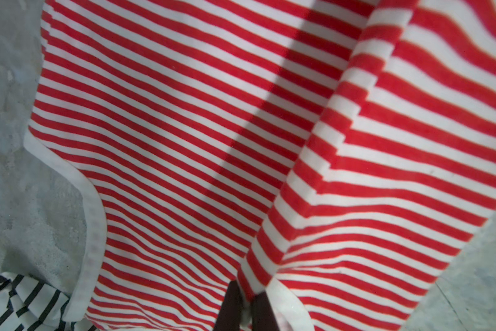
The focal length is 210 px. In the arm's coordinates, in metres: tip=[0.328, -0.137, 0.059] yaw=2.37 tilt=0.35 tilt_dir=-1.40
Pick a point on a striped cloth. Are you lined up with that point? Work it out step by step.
Striped cloth: pixel (291, 136)
Going straight down, the gripper lands at: (247, 275)
Gap right in the picture ≈ 0.015 m
Gap up in the picture ≈ 0.061 m
Picture right, in the arm's axes = (cos(yaw), sin(yaw)) = (cos(2.37), sin(2.37)) = (-0.717, 0.697)
Picture up, in the arm's axes = (-sin(yaw), cos(yaw)) = (-0.697, -0.717)
Move = gap right * picture right + gap up * picture up = 0.015 * (-0.717, 0.697) + 0.061 * (-0.697, -0.717) = (-0.053, -0.033) m
Goal = tip + move = (0.328, -0.137) + (-0.053, -0.033) = (0.275, -0.170) m
Distance to move = sqrt((-0.053)^2 + (-0.033)^2) = 0.062 m
Lined up (within 0.02 m)? 0.062 >= 0.02, so no
